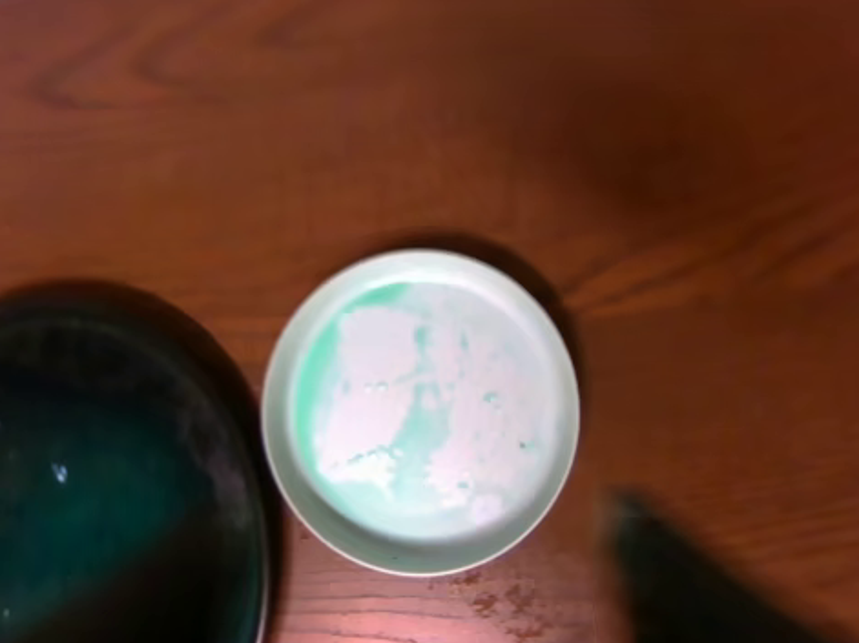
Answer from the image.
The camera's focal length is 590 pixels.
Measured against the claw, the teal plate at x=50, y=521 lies left.
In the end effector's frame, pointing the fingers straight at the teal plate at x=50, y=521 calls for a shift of 0.250 m left and 0.223 m down.
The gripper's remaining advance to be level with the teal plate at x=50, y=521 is 0.234 m.
